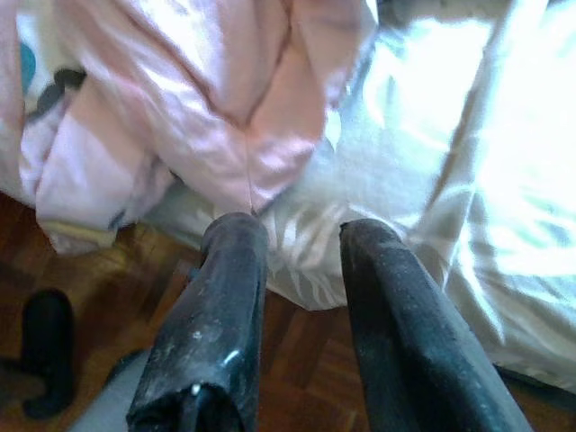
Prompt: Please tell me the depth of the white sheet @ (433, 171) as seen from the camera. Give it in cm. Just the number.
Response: 25.1

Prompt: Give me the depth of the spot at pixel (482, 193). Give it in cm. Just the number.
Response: 25.7

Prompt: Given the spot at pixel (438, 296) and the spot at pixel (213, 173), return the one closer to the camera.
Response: spot at pixel (438, 296)

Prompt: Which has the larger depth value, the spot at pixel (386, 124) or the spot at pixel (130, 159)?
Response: spot at pixel (386, 124)

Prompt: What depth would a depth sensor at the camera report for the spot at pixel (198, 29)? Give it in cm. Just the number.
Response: 18.1

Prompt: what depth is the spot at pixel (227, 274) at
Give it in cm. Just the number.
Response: 6.5

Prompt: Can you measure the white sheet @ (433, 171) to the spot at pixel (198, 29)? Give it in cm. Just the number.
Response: 17.6

